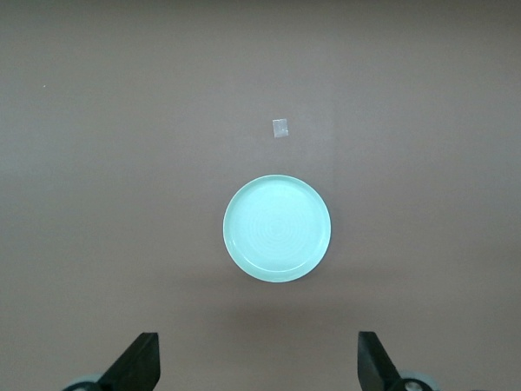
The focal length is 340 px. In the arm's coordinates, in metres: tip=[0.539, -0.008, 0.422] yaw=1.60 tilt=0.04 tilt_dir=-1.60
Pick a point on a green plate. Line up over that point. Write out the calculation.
Green plate: pixel (278, 228)
Going straight down, the gripper lands at: (283, 227)
Error right in the picture ≈ -0.010 m
Error up in the picture ≈ -0.001 m
Picture right, in the arm's axes = (cos(yaw), sin(yaw)) = (cos(1.60), sin(1.60)) = (-0.029, 1.000)
Picture up, in the arm's axes = (-sin(yaw), cos(yaw)) = (-1.000, -0.029)
Move = error right × picture right + error up × picture up = -0.010 × (-0.029, 1.000) + (-0.001) × (-1.000, -0.029) = (0.001, -0.010) m
Target = tip + move = (0.539, -0.008) + (0.001, -0.010) = (0.540, -0.018) m
Distance to move = √(0.001² + (-0.010)²) = 0.010 m
Lined up before moving (within 0.02 m)? 0.010 < 0.02, so yes
